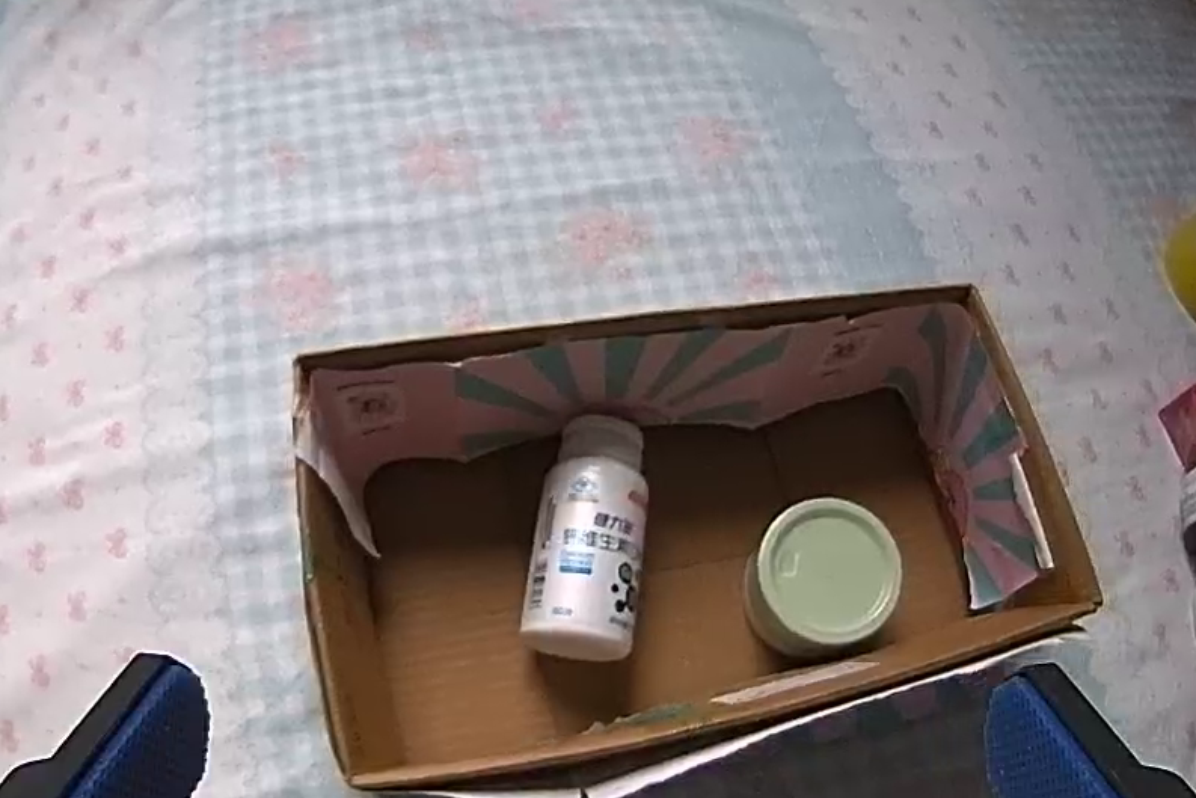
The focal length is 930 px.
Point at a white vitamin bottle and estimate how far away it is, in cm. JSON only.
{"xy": [596, 504], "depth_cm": 39.9}
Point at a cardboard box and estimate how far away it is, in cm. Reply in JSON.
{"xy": [889, 402], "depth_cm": 48.7}
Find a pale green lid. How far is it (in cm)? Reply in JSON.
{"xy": [830, 564], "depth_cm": 40.5}
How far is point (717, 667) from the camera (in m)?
0.416
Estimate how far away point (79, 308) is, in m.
0.463
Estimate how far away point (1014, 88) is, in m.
0.621
